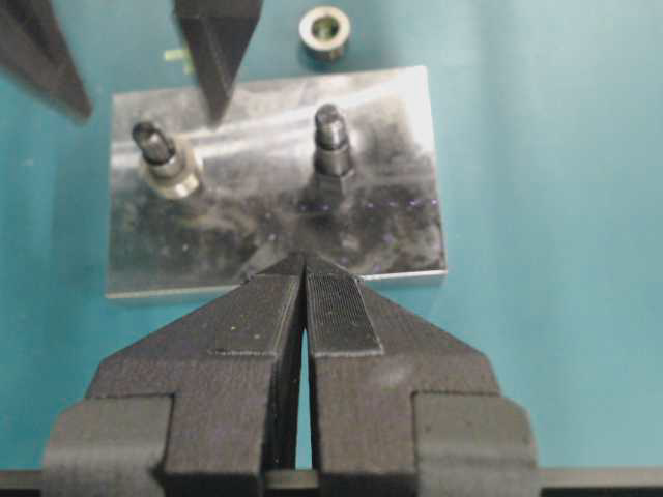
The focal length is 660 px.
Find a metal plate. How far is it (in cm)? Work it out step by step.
Location: (261, 209)
Edges: (112, 200), (435, 171)
Size in pixels = sqrt((435 - 112)^2 + (200 - 171)^2) = 324 px
Physical size: about 14.7 cm
Depth = focal length * physical size / size in pixels = 660 * 14.7 / 324 = 29.9 cm
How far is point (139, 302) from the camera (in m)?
0.299
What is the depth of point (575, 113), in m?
0.318
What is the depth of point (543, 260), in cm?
30.0
